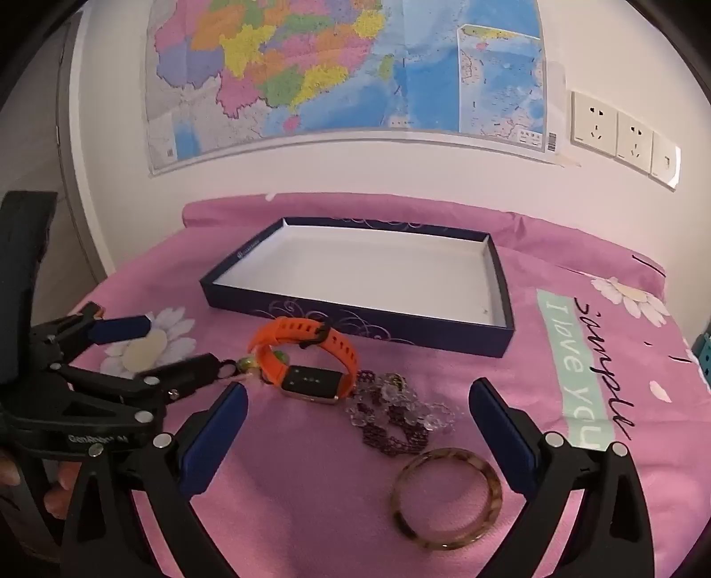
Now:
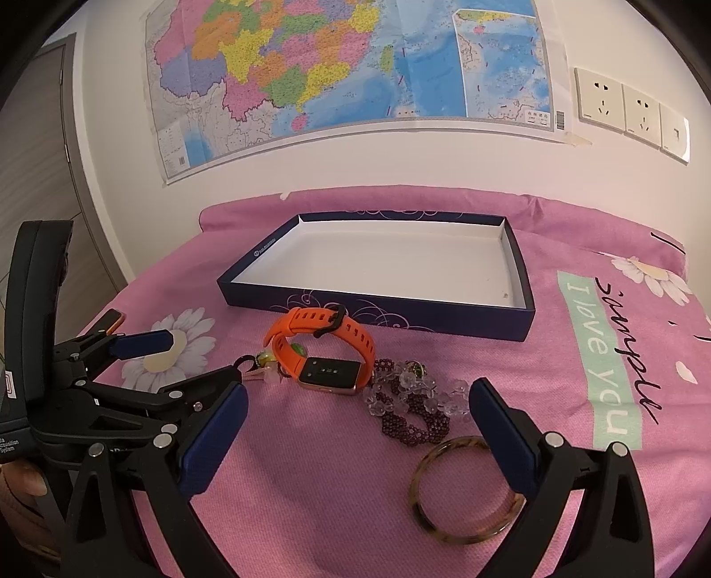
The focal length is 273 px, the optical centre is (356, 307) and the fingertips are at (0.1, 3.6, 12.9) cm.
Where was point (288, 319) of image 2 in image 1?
[274, 328]
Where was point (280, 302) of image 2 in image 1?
[263, 307]
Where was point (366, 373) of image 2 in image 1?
[349, 384]
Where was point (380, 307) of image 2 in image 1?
[362, 318]
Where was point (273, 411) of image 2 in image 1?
[254, 416]
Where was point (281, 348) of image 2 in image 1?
[264, 355]
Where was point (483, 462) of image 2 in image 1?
[461, 473]
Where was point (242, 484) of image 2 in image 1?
[226, 488]
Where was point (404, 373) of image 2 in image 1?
[386, 385]
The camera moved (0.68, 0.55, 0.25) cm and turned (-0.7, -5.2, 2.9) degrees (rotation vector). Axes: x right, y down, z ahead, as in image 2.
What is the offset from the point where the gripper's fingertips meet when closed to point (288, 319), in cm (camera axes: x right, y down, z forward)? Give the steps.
In image 1: (274, 328)
Lens distortion: small
Corrected for the turn = (274, 328) rotated by (0.7, 5.2, -2.9) degrees = (301, 328)
Shift in x = 301 − 288 = 13 px
Pixels from centre = 301 − 356 = -55 px
Depth = (focal length × move right − pixels from centre × move ahead) / shift = (273 × 0.68 − (-55) × 0.25) / 13 = (185.64 − (-13.75)) / 13 = 199.39 / 13 = 15.3 cm
Right of the camera = (x − centre x) × depth / focal length = (288 − 356) × 15.3 / 273 = -3.8 cm
Down from the camera = (y − centre y) × depth / focal length = (319 − 307) × 15.3 / 273 = 0.7 cm
From the fingertips = (right, down, depth) − fingertips = (-3.8, 0.7, 15.3) − (0.1, 3.6, 12.9) = (-3.9, -2.9, 2.4) cm
Between the fingers? no
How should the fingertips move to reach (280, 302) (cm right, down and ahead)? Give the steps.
In image 1: (263, 307)
Lens distortion: too large to triangulate
Estimated depth ≈ 24.5 cm
Right of the camera ≈ -7.0 cm
Down from the camera ≈ -0.5 cm
From the fingertips = (right, down, depth) − fingertips = (-7.0, -0.5, 24.5) − (0.1, 3.6, 12.9) = (-7.1, -4.1, 11.6) cm
Between the fingers? no
